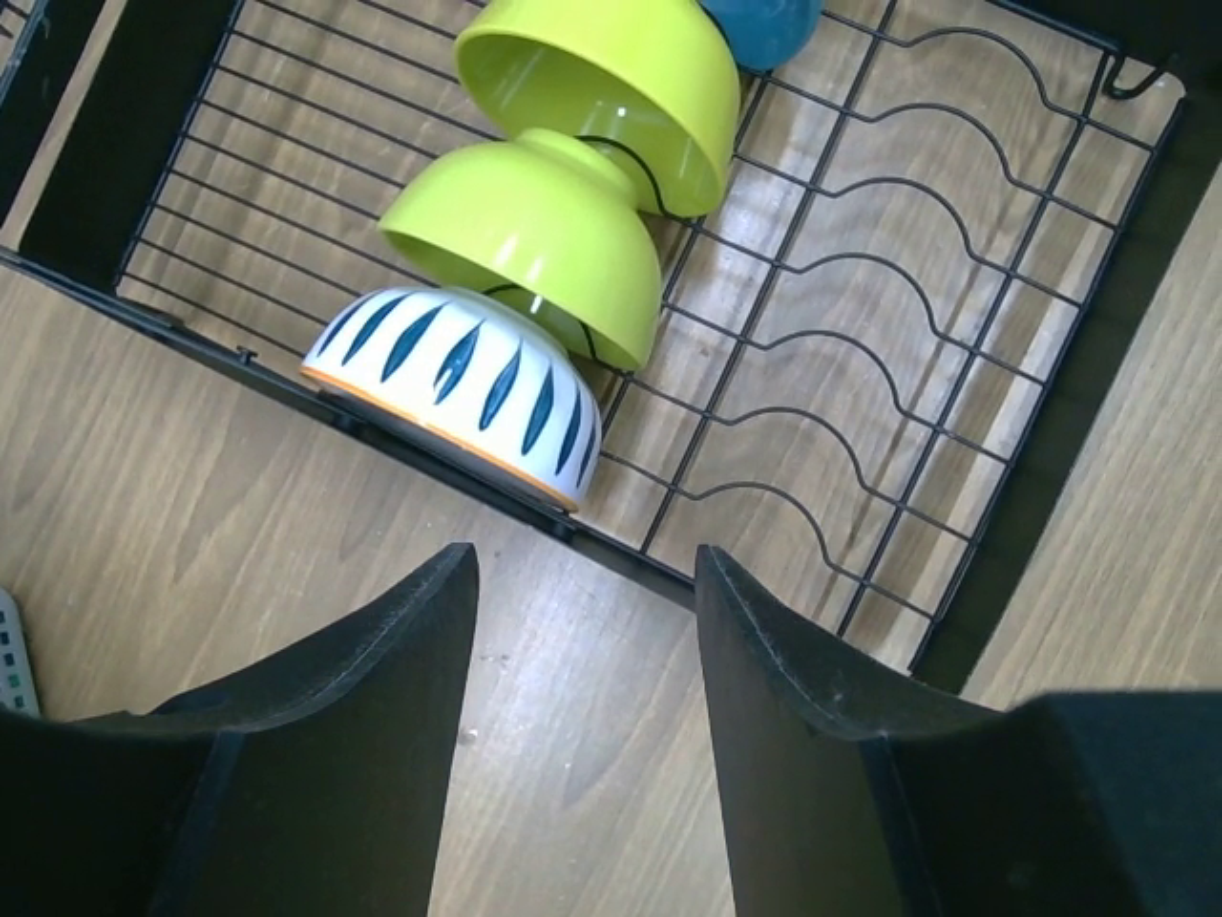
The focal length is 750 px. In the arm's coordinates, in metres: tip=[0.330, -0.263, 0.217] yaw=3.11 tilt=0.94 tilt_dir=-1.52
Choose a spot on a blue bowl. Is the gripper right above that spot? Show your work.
Blue bowl: pixel (766, 33)
Going straight down, the gripper lands at: (647, 536)
Error right in the picture: about 0.051 m
Error up in the picture: about 0.195 m
Picture right, in the arm's axes = (cos(yaw), sin(yaw)) = (cos(3.11), sin(3.11)) = (-1.000, 0.032)
Picture up, in the arm's axes = (-sin(yaw), cos(yaw)) = (-0.032, -1.000)
Move = error right * picture right + error up * picture up = 0.051 * (-1.000, 0.032) + 0.195 * (-0.032, -1.000) = (-0.057, -0.193) m
Goal = tip + move = (0.330, -0.263) + (-0.057, -0.193) = (0.273, -0.456) m
Distance to move = sqrt((-0.057)^2 + (-0.193)^2) = 0.201 m
Lined up (within 0.02 m)? 0.201 >= 0.02, so no
